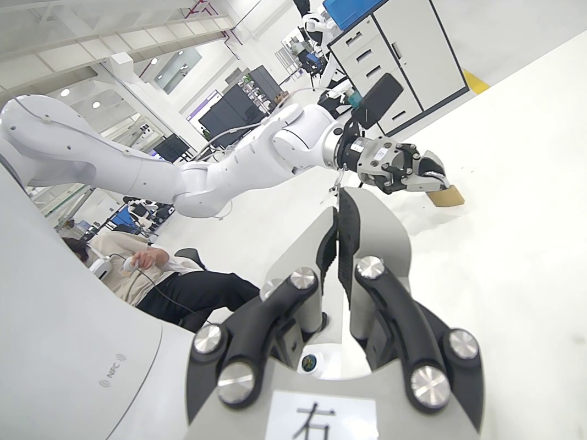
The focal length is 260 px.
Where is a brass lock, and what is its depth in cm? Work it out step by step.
Location: (448, 197)
Endpoints: (432, 202), (460, 194)
Size in pixels = √((460 − 432)² + (202 − 194)²) = 29 px
Actual size ≈ 4.2 cm
Depth = focal length × actual size ÷ size in pixels = 260 × 4.2 ÷ 29 = 37.7 cm
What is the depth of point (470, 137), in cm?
47.7
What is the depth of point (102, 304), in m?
0.324
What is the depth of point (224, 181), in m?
0.521
